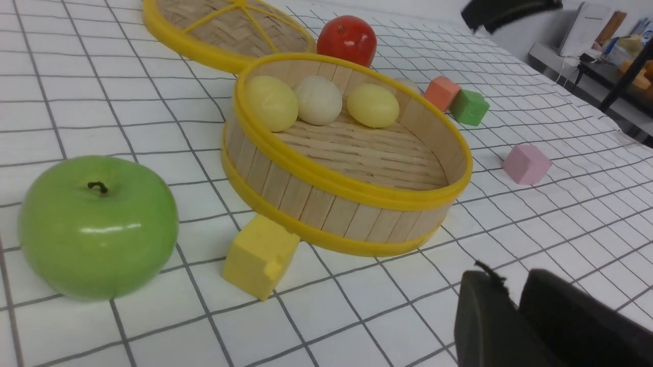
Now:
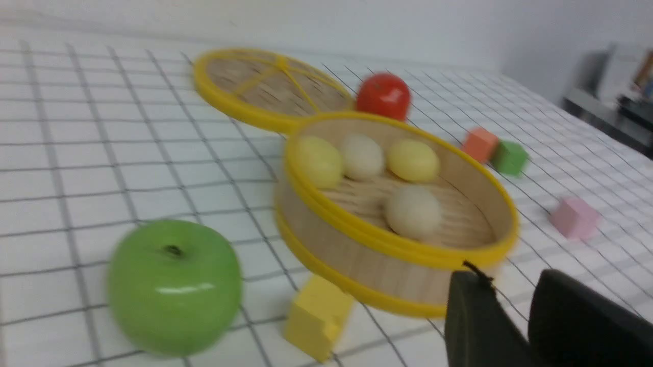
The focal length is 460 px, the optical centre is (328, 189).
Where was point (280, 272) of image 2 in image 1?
[224, 213]
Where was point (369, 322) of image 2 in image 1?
[314, 261]
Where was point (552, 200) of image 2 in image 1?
[506, 147]
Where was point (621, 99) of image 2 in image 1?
[582, 56]
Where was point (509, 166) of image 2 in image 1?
[468, 115]
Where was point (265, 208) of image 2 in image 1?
[211, 149]
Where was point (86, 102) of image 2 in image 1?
[20, 33]
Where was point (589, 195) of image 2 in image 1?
[545, 147]
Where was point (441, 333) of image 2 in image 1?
[389, 275]
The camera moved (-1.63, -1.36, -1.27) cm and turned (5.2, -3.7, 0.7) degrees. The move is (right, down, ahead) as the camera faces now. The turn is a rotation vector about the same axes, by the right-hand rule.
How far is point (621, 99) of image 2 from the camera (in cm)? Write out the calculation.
In image 1: (582, 56)
Lens distortion: small
Without the rotation = (582, 56) rotated by (-5.2, 3.7, -0.7) degrees = (614, 93)
Shift in x = 614 − 621 = -7 px, too small to triangulate
Depth ≈ 136.9 cm
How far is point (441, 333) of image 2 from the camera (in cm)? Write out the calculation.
In image 1: (389, 275)
Lens distortion: small
Without the rotation = (389, 275) rotated by (-5.2, 3.7, -0.7) degrees = (423, 319)
Shift in x = 423 − 441 = -18 px
Pixels from centre = 423 − 328 = 95 px
Depth = (focal length × move right − pixels from centre × move ahead) / shift = (460 × (-1.63) − 95 × (-1.27)) / (-18) = (-749.8 − (-120.65)) / (-18) = -629.15 / (-18) = 35.0 cm
